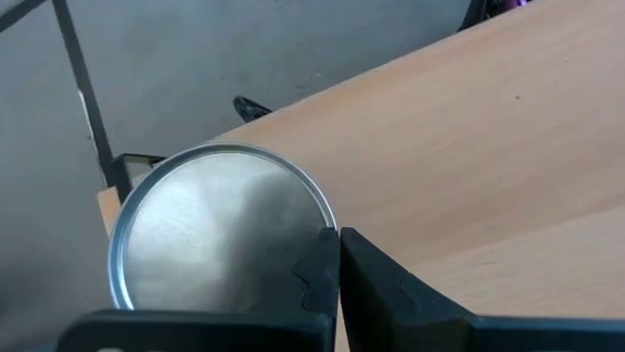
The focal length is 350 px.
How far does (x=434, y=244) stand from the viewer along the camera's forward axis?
0.185 meters

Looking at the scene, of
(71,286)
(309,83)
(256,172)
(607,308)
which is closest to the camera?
(256,172)

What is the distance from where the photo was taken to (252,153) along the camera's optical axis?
0.127 meters

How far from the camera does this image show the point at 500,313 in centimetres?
17.7

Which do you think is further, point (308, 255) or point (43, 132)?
point (43, 132)

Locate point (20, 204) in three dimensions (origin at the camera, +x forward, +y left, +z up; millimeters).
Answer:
(1514, 1306, -128)

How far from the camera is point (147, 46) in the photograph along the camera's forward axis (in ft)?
4.384

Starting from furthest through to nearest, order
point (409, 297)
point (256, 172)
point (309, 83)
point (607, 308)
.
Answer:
point (309, 83)
point (607, 308)
point (256, 172)
point (409, 297)

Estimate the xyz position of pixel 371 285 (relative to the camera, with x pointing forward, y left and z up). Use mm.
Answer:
(69, -12, -22)

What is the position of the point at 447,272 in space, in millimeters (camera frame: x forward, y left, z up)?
(183, -70, -50)

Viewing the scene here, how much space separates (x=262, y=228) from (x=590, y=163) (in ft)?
0.519

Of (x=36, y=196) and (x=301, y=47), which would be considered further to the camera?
(x=36, y=196)

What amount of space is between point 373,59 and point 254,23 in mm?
438

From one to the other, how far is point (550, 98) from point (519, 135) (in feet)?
0.073

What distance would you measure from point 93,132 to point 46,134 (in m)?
0.265

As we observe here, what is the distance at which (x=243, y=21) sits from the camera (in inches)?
48.41

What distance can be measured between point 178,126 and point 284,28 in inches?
20.73

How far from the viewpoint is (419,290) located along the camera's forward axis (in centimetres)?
6.7

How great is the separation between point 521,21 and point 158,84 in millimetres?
1366

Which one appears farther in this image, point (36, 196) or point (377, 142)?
point (36, 196)

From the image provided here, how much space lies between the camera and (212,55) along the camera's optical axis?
49.77 inches

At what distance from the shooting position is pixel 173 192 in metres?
0.127

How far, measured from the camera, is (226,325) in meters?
0.034
